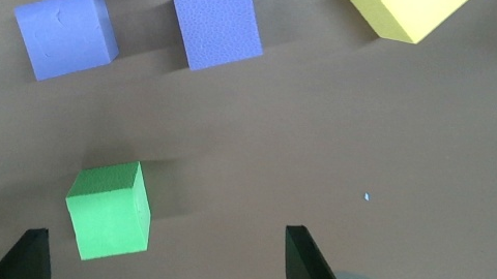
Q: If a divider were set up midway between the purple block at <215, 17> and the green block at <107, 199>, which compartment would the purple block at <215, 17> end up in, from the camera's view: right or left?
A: Right
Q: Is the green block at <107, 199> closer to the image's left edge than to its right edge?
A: Yes
